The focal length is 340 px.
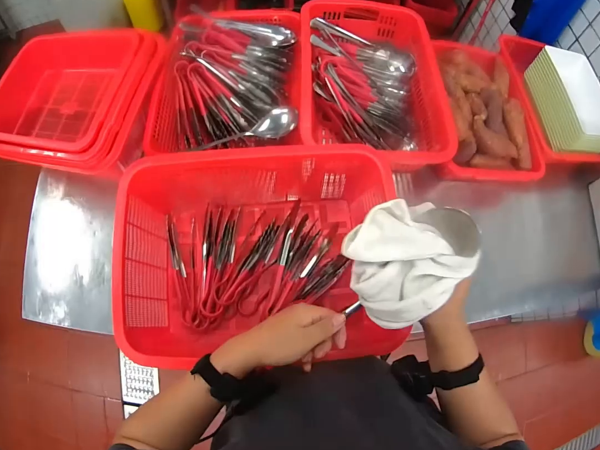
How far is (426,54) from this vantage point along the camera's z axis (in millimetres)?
721

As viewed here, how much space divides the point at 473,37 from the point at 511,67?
48.61 inches

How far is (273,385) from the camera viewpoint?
0.405 meters

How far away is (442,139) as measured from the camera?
2.208ft

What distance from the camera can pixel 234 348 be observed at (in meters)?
0.361

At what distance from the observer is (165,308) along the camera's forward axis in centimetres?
64.7

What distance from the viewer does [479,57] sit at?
77.1cm

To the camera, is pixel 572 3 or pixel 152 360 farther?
pixel 572 3

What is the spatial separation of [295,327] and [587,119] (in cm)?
91.2

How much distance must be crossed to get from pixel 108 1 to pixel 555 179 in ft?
7.985

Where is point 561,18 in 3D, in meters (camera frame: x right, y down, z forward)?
(1.118, -0.855, 0.928)

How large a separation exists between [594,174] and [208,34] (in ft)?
3.862

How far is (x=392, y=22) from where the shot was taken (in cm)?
77.4

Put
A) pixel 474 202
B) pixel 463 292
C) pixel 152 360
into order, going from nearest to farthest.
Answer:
pixel 463 292 → pixel 152 360 → pixel 474 202

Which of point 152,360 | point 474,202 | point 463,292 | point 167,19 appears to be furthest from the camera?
point 167,19

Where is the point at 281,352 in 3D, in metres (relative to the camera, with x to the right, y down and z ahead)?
(-0.021, 0.141, 0.359)

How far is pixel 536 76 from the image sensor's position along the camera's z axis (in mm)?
753

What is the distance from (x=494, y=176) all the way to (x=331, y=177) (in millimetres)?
378

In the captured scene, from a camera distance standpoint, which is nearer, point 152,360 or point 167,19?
point 152,360

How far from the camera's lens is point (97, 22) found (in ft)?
5.487

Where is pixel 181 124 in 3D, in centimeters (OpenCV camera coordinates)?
(-27.7, -22.8, 73.7)

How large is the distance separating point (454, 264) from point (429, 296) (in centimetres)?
4.1

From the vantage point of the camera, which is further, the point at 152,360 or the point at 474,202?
the point at 474,202
